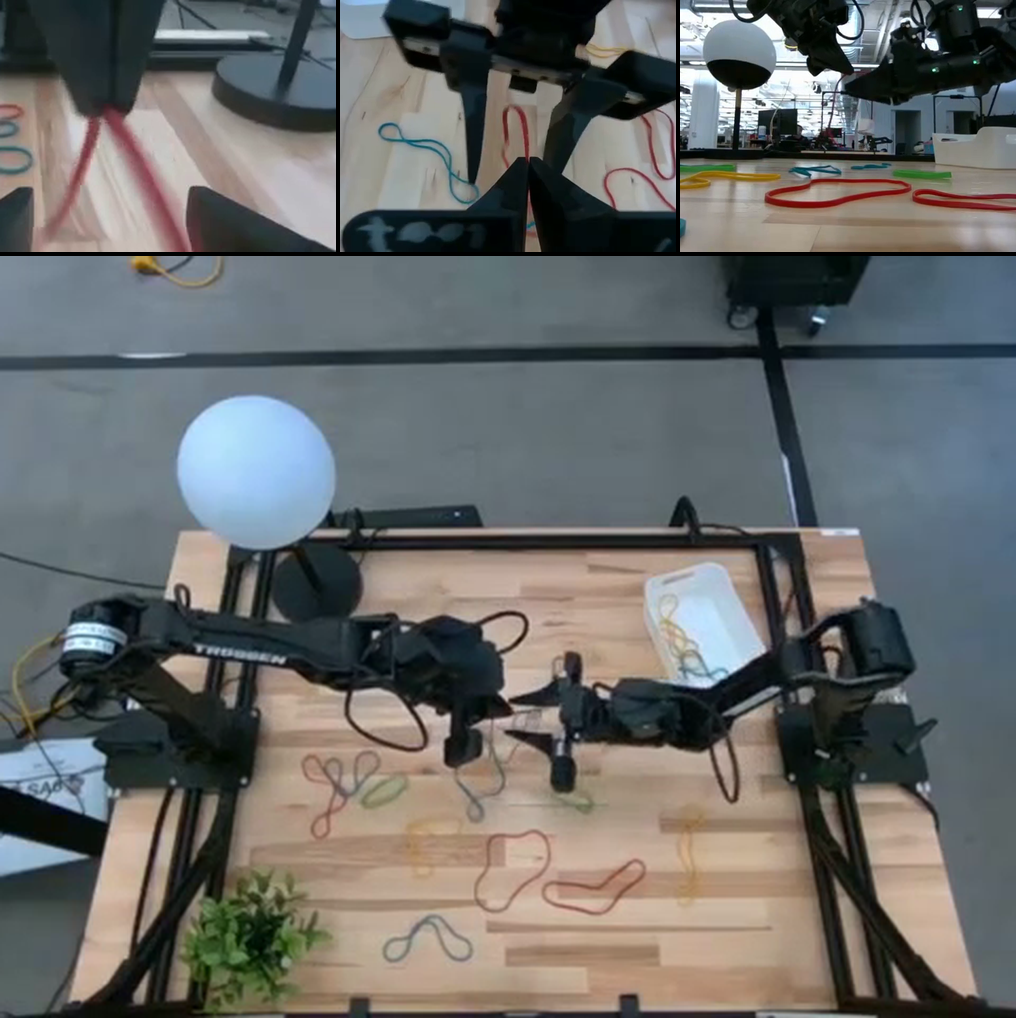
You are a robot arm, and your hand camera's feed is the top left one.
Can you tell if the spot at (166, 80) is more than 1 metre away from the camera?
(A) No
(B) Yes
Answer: A
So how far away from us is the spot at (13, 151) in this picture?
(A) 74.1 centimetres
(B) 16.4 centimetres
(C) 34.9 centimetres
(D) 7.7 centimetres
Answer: C
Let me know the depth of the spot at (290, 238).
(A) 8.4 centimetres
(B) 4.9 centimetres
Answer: A
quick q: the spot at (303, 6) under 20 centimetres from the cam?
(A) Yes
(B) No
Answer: B
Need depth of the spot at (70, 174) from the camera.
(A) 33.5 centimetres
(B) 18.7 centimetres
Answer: A
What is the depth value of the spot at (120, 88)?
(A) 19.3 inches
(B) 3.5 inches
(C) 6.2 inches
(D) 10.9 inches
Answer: B
